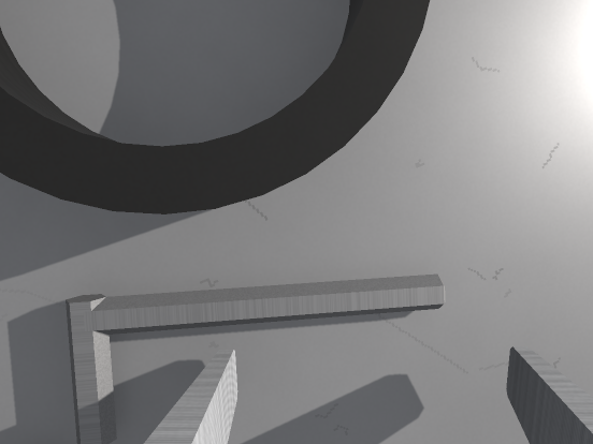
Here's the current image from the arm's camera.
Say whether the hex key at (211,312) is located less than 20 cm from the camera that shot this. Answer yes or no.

yes

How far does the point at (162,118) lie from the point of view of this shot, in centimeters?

11.2 cm

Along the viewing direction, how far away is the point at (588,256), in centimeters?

12.1 cm

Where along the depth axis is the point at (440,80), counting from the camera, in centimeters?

11.6 cm

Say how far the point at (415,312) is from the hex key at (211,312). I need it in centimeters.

4.8 cm

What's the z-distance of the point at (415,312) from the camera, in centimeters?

12.0 cm

